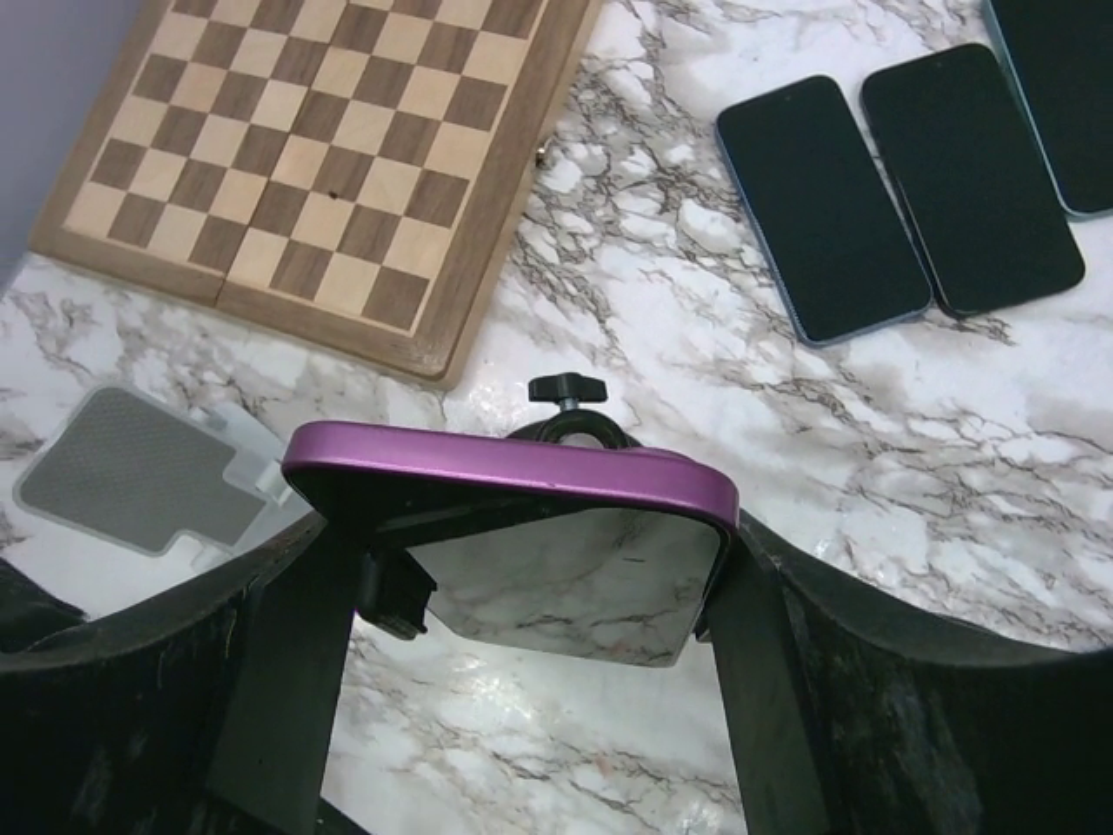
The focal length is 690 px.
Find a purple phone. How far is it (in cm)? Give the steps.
Pixel: (559, 548)
Edges: (317, 508), (715, 567)
Size in pixels = √((715 - 317)² + (567 - 508)²) = 402 px
Real size ≈ 7.2 cm
Distance = focal length · real size / size in pixels = 690 · 7.2 / 402 = 12.4 cm
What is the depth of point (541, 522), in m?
0.112
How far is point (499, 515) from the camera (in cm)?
11.1
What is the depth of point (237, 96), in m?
0.412
